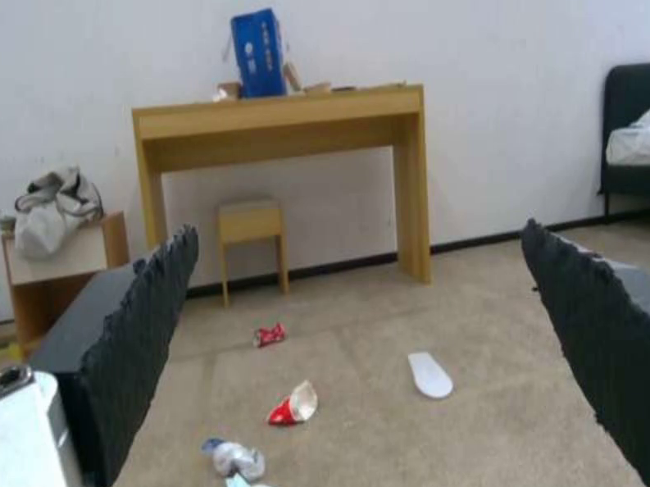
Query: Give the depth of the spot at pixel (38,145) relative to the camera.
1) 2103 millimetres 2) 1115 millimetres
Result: 1)
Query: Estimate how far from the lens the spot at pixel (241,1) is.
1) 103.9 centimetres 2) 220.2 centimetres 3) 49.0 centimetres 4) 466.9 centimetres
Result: 2)
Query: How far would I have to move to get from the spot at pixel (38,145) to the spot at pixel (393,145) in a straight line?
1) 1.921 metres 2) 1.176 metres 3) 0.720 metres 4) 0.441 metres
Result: 1)
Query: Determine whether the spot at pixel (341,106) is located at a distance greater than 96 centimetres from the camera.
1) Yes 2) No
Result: 1)
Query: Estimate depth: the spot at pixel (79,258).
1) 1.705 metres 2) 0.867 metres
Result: 1)
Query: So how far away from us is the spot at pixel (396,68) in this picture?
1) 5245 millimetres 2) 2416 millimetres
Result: 2)
